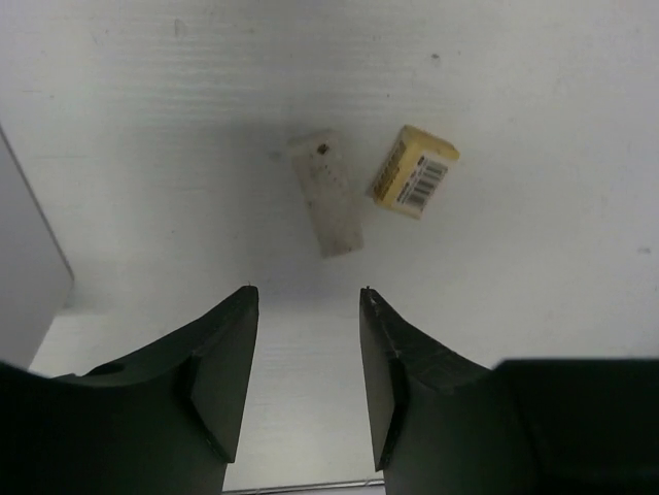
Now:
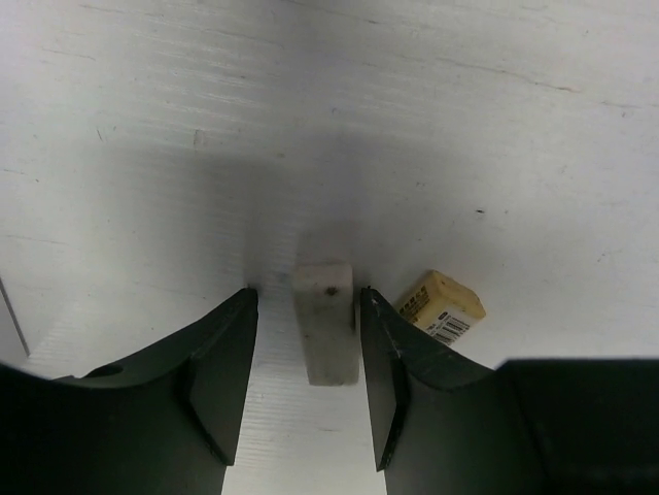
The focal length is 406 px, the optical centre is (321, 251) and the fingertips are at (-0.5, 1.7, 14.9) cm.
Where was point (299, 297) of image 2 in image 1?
[296, 161]
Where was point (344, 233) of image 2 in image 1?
[322, 100]
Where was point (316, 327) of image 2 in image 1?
[316, 192]
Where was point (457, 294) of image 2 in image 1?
[431, 141]
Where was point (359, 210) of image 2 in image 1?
[331, 75]
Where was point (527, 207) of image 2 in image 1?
[477, 45]
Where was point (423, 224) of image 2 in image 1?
[388, 78]
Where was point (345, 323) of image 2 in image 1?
[341, 182]
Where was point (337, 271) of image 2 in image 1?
[323, 134]
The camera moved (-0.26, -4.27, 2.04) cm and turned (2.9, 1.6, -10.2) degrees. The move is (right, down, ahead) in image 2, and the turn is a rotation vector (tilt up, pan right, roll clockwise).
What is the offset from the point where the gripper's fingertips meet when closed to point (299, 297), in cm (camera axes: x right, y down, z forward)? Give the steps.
In image 1: (296, 161)
Lens distortion: small
Corrected for the turn = (296, 161) rotated by (-2.9, -1.6, 10.2) degrees = (299, 178)
Shift in y = 178 - 297 = -119 px
Pixels from centre = 178 - 251 = -73 px
Depth = (focal length × move down - pixels from centre × move ahead) / shift = (406 × (-4.27) - (-73) × 2.04) / (-119) = (-1733.62 - (-148.92)) / (-119) = -1584.7 / (-119) = 13.3 cm
Right of the camera = (x - centre x) × depth / focal length = (299 - 321) × 13.3 / 406 = -0.7 cm
Down from the camera = (y - centre y) × depth / focal length = (297 - 251) × 13.3 / 406 = 1.5 cm
Offset = (right, down, depth) - fingertips = (-0.7, 1.5, 13.3) - (-0.5, 1.7, 14.9) = (-0.2, -0.2, -1.6) cm
Between the fingers? maybe
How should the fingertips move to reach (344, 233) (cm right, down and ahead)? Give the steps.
In image 1: (322, 100)
Lens distortion: small
Corrected for the turn = (322, 100) rotated by (-2.9, -1.6, 10.2) degrees = (335, 124)
Shift in y = 124 - 233 = -109 px
Pixels from centre = 124 - 251 = -127 px
Depth = (focal length × move down - pixels from centre × move ahead) / shift = (406 × (-4.27) - (-127) × 2.04) / (-109) = (-1733.62 - (-259.08)) / (-109) = -1474.54 / (-109) = 13.5 cm
Right of the camera = (x - centre x) × depth / focal length = (344 - 321) × 13.5 / 406 = 0.8 cm
Down from the camera = (y - centre y) × depth / focal length = (233 - 251) × 13.5 / 406 = -0.6 cm
Offset = (right, down, depth) - fingertips = (0.8, -0.6, 13.5) - (-0.5, 1.7, 14.9) = (1.3, -2.3, -1.4) cm
Between the fingers? no
